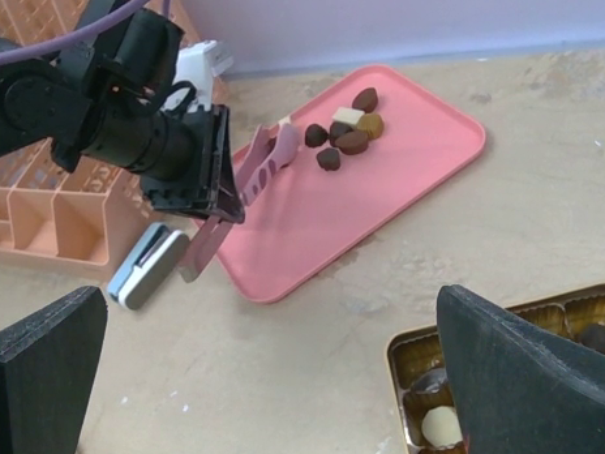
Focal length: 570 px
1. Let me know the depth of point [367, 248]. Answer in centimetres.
56.5 centimetres
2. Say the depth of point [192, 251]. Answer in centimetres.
54.0 centimetres
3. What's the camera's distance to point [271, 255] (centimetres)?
59.6 centimetres
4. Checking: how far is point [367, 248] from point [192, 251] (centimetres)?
17.1 centimetres
